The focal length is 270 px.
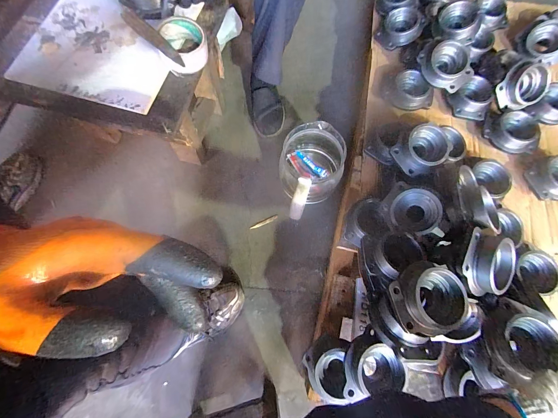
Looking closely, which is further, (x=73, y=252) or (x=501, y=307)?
(x=501, y=307)

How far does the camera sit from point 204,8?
24.26 inches

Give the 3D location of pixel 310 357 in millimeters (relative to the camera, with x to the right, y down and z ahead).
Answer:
(61, 287, 526)

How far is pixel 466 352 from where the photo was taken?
0.468 meters

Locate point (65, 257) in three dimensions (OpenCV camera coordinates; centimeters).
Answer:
(-12.9, 2.9, 16.4)

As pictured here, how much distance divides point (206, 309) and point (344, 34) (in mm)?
1003

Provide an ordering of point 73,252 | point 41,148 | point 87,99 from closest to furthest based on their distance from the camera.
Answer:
1. point 73,252
2. point 87,99
3. point 41,148

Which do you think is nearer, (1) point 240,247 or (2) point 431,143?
(2) point 431,143

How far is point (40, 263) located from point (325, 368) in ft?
1.628

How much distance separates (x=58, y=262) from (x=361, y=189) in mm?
593

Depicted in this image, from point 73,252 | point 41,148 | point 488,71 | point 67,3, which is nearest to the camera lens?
point 73,252

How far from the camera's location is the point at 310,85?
2.979 feet

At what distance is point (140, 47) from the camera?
566 millimetres

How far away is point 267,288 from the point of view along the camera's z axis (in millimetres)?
696

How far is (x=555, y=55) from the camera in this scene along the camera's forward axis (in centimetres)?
70.0

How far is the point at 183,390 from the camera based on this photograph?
634 millimetres

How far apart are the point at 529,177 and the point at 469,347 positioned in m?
0.419

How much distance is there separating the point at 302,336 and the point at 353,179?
40.3 cm

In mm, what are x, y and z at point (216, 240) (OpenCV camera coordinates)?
(-166, 84, 730)

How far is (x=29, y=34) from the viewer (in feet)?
1.915

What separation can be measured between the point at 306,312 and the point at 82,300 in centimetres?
53.9

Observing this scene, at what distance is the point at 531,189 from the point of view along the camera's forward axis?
0.614 m
